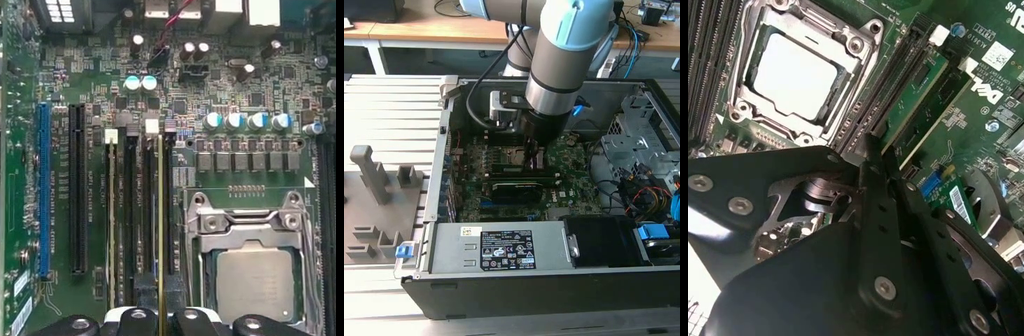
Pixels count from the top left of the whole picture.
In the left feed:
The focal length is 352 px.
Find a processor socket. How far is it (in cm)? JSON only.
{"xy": [254, 267], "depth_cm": 19.1}
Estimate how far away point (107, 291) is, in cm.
19.0
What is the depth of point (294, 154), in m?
0.20
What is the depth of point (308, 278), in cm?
19.8
